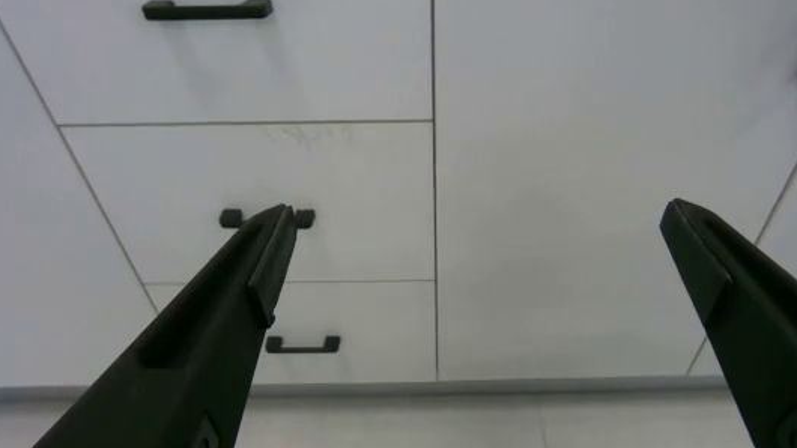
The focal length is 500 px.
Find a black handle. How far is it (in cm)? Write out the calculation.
Position in the image: (158, 9)
Edges: (143, 10), (272, 8)
Size in pixels = sqrt((272 - 143)^2 + (10 - 8)^2) = 129 px
Actual size: about 10.6 cm
Distance from the camera = focal length * actual size / size in pixels = 500 * 10.6 / 129 = 41.1 cm
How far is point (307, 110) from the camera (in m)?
0.483
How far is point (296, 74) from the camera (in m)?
0.462
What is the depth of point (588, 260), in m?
0.611
